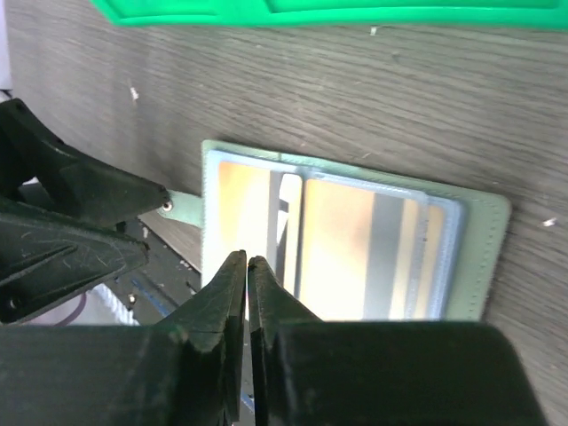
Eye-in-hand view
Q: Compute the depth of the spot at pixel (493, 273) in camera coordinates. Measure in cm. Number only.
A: 14.6
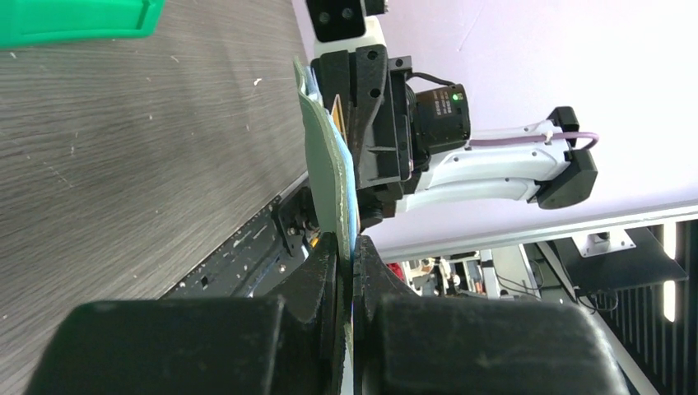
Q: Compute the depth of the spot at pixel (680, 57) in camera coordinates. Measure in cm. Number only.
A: 66.1
